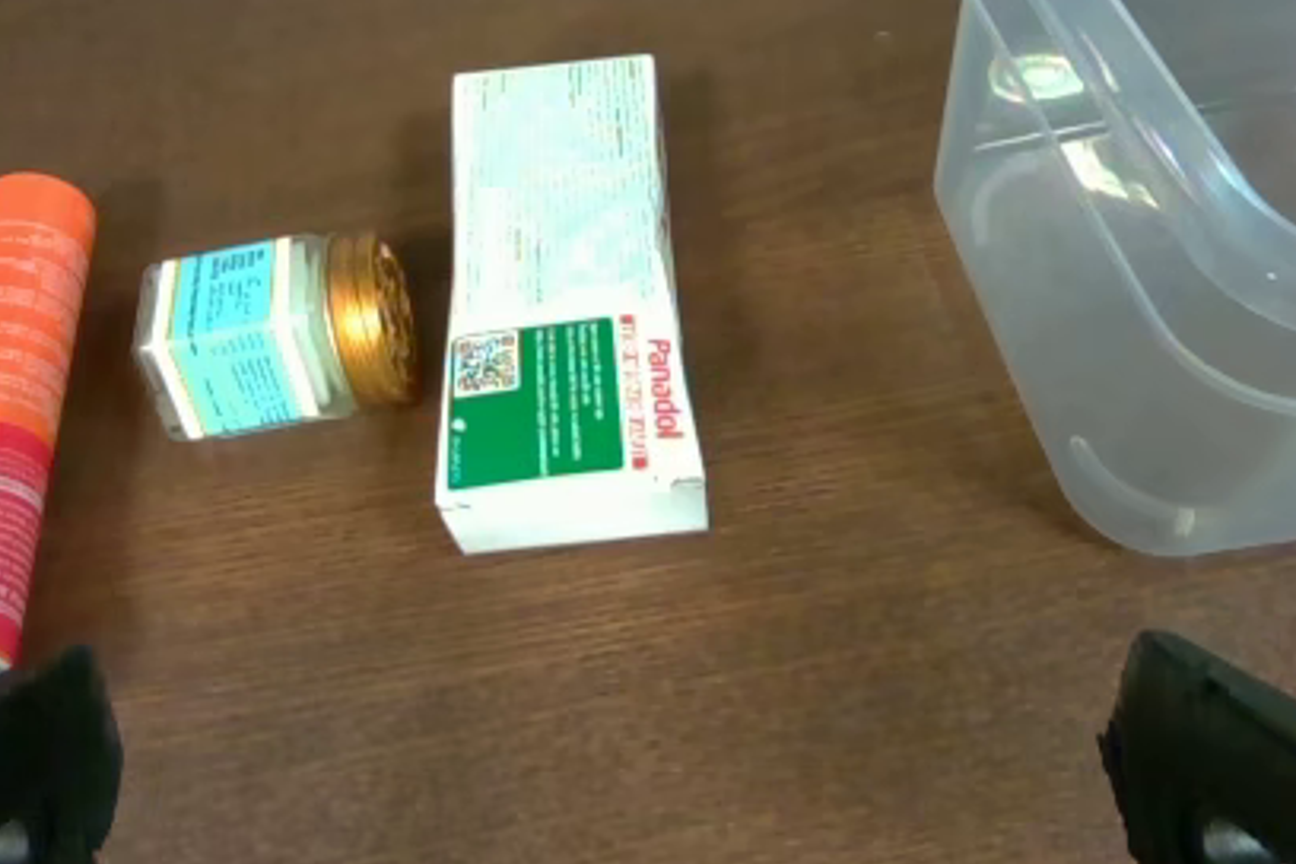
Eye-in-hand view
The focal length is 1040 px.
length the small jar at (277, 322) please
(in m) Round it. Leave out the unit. 0.06
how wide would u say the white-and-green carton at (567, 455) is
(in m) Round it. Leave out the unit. 0.05
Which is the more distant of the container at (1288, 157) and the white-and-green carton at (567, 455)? container
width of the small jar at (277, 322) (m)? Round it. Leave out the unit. 0.04
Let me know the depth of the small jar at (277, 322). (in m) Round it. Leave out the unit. 0.21
